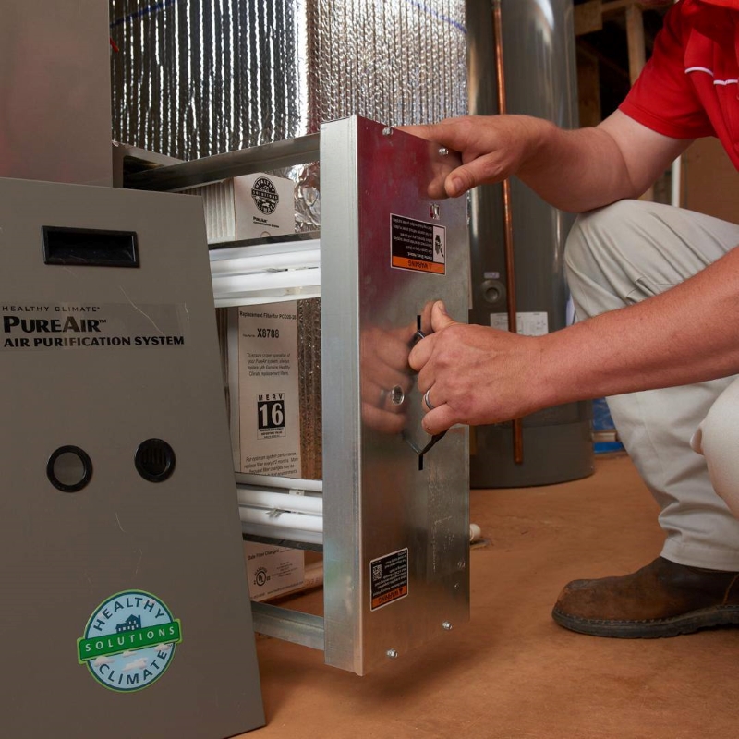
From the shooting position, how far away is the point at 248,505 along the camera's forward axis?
100cm

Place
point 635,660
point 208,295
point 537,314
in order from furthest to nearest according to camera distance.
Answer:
point 537,314 > point 635,660 > point 208,295

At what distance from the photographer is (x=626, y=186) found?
1.32m

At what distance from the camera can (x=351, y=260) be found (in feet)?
2.63

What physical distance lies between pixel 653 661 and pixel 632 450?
11.9 inches

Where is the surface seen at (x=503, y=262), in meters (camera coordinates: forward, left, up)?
(2.46, -0.40, 0.32)

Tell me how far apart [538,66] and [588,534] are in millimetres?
1430

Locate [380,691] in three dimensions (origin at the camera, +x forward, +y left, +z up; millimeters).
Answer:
(975, -13, -383)

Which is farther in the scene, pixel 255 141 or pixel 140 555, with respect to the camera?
pixel 255 141

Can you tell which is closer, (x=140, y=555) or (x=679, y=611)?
(x=140, y=555)

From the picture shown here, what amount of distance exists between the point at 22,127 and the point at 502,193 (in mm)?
1734

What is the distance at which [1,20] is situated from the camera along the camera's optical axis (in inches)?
34.4

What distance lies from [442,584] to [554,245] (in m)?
1.75

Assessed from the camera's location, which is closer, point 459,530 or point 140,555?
point 140,555

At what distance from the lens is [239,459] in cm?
118

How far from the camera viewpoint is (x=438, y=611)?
94cm

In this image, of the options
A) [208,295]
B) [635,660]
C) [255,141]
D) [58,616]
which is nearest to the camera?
[58,616]

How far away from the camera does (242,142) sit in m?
1.36

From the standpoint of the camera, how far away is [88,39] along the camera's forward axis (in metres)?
0.96

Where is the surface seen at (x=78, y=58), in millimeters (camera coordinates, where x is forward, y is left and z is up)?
(951, 337, 360)

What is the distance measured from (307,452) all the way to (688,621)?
621mm

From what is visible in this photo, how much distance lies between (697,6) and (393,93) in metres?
0.56

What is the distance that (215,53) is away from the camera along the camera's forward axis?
139 centimetres
